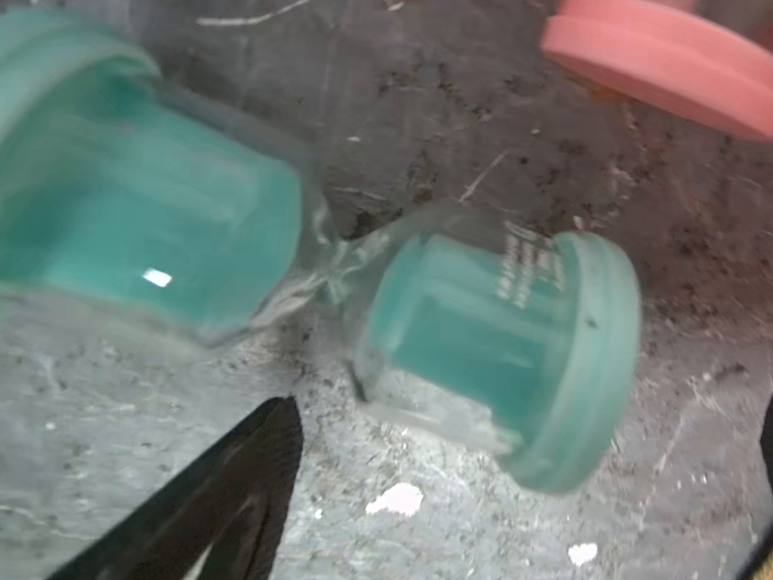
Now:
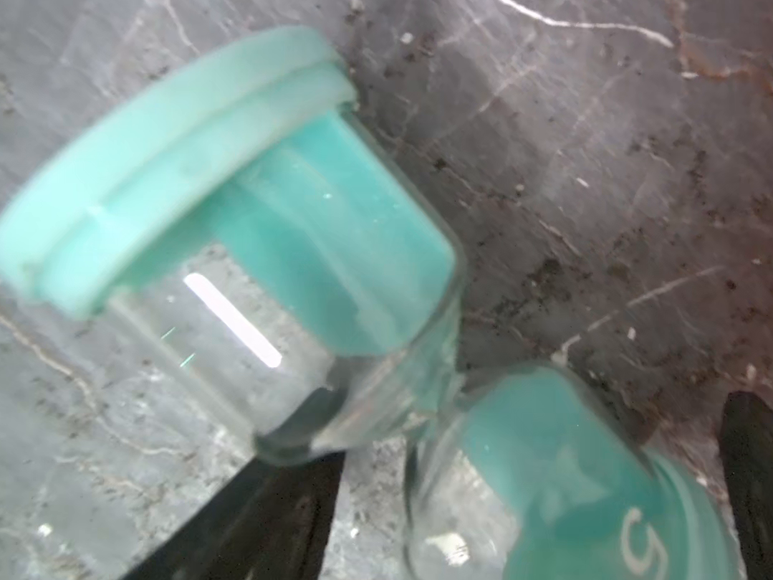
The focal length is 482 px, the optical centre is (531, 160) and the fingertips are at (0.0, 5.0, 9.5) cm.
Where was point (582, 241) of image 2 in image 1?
[380, 186]
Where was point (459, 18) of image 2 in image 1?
[175, 55]
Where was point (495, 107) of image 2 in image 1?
[246, 113]
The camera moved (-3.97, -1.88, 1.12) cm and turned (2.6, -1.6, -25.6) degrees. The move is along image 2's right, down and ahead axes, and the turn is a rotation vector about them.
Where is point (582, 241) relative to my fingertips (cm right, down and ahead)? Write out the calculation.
Match in image 1: (380, 186)
Lens distortion: small
Corrected for the turn = (380, 186) rotated by (-2.6, 1.6, 25.6) degrees = (393, 143)
Disparity in x = 393 - 582 = -189 px
Pixels from centre = 393 - 531 = -138 px
Depth = (focal length * move right - pixels from centre * move ahead) / disparity = (482 * (-3.97) - (-138) * 1.12) / (-189) = (-1913.54 - (-154.56)) / (-189) = -1758.98 / (-189) = 9.3 cm
Right of the camera = (x - centre x) * depth / focal length = (582 - 531) * 9.3 / 482 = 1.0 cm
Down from the camera = (y - centre y) * depth / focal length = (241 - 160) * 9.3 / 482 = 1.6 cm
Offset = (right, down, depth) - fingertips = (1.0, 1.6, 9.3) - (0.0, 5.0, 9.5) = (1.0, -3.4, -0.2) cm
Between the fingers? no
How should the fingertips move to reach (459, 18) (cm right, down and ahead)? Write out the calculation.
Match in image 1: (175, 55)
Lens distortion: small
Corrected for the turn = (175, 55) rotated by (-2.6, 1.6, 25.6) degrees = (273, -57)
Disparity in x = 273 - 459 = -186 px
Pixels from centre = 273 - 531 = -258 px
Depth = (focal length * move right - pixels from centre * move ahead) / disparity = (482 * (-3.97) - (-258) * 1.12) / (-186) = (-1913.54 - (-288.96)) / (-186) = -1624.58 / (-186) = 8.7 cm
Right of the camera ~ -1.3 cm
Down from the camera ~ -2.4 cm
Offset = (right, down, depth) - fingertips = (-1.3, -2.4, 8.7) - (0.0, 5.0, 9.5) = (-1.3, -7.4, -0.8) cm
Between the fingers? no
